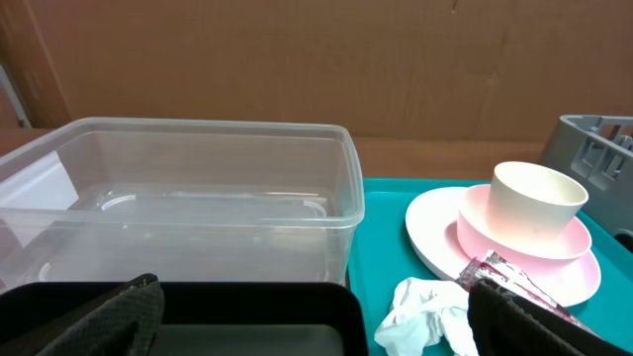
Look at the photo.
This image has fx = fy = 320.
After a 90-degree clockwise rotation of the image, is the cup at column 535, row 202 positioned below or above the tissue at column 420, row 311?
A: below
B: above
Answer: A
To centre the wrapper at column 504, row 272 in a zoomed-in view, which direction should the view window pan, left or right?
A: right
B: left
Answer: A
If the tub at column 198, row 198 were pushed directly toward the centre of the photo, which way would it move in the image, right or left?
A: right
B: left
Answer: A
